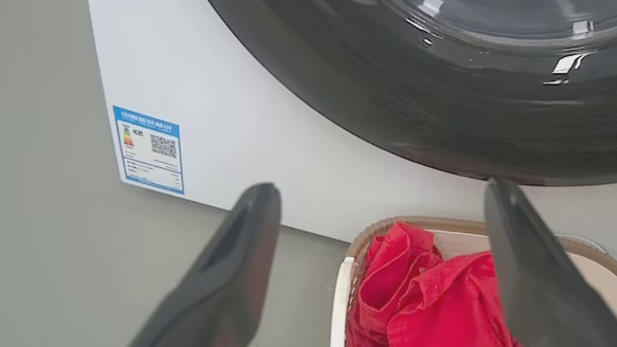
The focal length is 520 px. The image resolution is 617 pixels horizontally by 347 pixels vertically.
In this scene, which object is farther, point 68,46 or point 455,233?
point 68,46

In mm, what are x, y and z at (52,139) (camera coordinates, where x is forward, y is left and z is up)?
(729, 334, 46)

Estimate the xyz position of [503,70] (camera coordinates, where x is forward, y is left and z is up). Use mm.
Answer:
(381, -153, 80)

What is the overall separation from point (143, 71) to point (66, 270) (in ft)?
0.798

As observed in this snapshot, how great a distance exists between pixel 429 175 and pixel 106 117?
0.482 meters

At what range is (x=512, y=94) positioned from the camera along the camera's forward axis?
38.2 centimetres

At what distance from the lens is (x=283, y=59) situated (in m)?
0.417

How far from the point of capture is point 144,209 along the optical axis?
667mm

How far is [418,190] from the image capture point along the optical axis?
53.1 cm

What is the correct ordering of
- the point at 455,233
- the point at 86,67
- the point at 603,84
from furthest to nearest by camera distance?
the point at 86,67 → the point at 455,233 → the point at 603,84

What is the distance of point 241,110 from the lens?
52.0 centimetres

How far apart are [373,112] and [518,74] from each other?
0.397 ft

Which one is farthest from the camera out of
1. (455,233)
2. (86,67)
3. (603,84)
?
(86,67)

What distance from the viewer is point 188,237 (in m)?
0.645

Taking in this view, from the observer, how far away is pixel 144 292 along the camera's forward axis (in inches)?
23.33

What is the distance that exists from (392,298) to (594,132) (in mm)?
211

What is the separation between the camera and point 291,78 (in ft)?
1.413

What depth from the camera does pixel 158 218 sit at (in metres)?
0.661

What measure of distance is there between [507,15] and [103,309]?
496 millimetres

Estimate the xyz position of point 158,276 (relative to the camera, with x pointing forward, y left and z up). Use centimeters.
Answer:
(60.7, 16.3, -11.6)

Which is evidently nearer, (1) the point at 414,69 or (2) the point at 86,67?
(1) the point at 414,69

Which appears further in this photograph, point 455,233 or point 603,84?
point 455,233

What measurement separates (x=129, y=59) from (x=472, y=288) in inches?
15.01
